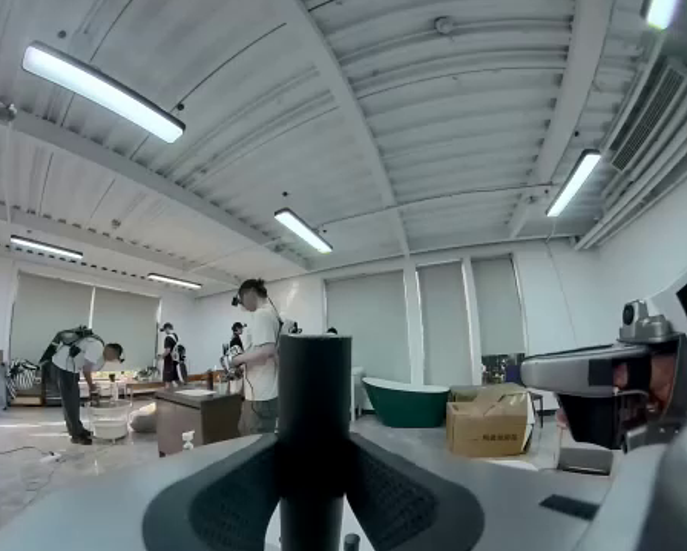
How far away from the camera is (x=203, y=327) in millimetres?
5344

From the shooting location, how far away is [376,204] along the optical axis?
3.017 meters

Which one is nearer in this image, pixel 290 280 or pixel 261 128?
pixel 261 128

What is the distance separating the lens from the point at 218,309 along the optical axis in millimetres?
5309

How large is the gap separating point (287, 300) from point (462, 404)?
3.708 meters

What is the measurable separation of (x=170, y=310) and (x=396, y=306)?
5123 millimetres

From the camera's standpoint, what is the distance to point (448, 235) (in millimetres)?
3755

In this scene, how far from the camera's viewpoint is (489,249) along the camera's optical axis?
3.661 metres

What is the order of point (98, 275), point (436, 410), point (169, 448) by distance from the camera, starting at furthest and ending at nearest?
point (98, 275) > point (436, 410) > point (169, 448)

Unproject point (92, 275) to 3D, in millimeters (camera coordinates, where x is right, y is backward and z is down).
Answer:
(-5210, -3300, -270)

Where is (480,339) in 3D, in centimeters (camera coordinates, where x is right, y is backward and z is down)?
(220.4, -340.6, 94.2)

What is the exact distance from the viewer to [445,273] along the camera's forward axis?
3.935m

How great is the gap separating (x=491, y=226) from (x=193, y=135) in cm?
399.3

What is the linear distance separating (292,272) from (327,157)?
2978mm

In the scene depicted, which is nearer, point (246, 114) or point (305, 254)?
point (246, 114)

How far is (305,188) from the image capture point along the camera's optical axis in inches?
102.22

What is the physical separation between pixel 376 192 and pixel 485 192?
119.5 centimetres

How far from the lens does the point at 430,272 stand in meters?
4.035

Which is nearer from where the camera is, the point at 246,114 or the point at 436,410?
the point at 246,114

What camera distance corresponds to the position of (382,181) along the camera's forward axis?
2344 mm

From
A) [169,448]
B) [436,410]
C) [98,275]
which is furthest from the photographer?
[98,275]

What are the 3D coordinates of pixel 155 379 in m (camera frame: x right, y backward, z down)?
(-4.231, -3.863, 2.238)

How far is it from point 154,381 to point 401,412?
16.758 ft
